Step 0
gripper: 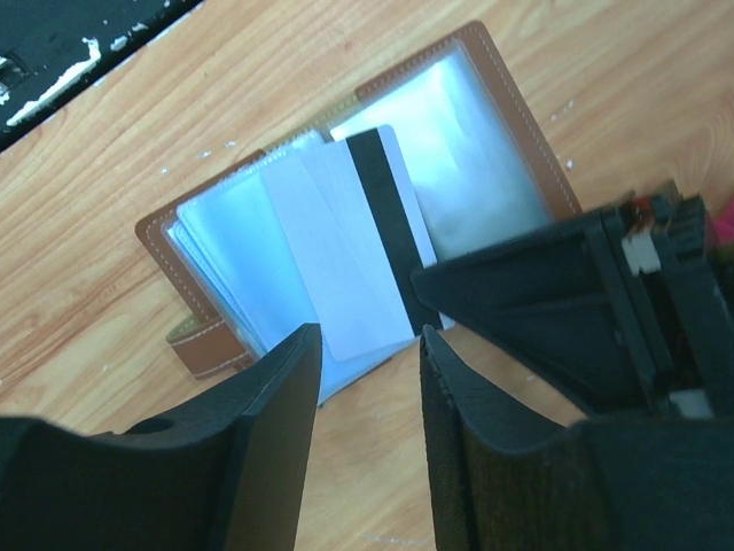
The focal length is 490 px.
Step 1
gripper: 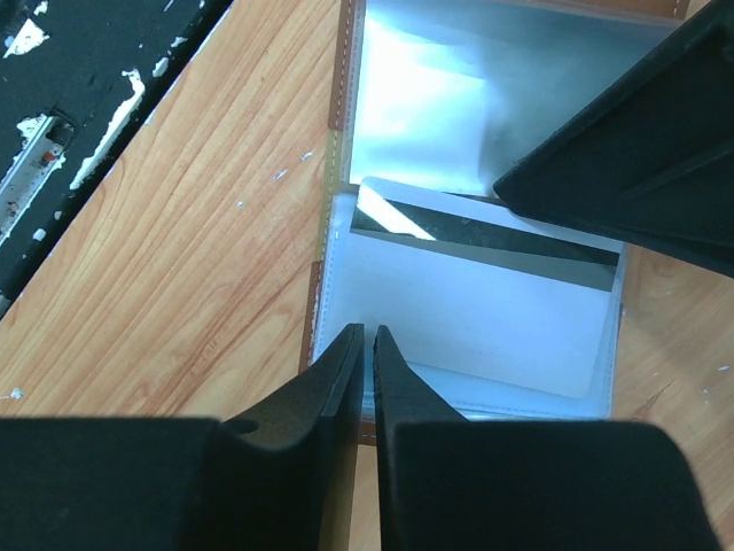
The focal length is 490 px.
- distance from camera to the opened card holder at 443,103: 6.0 in
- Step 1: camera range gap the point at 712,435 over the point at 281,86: 1.0 in
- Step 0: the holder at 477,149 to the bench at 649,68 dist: 3.7 in
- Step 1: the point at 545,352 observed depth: 6.2 in
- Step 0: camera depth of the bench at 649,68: 8.4 in
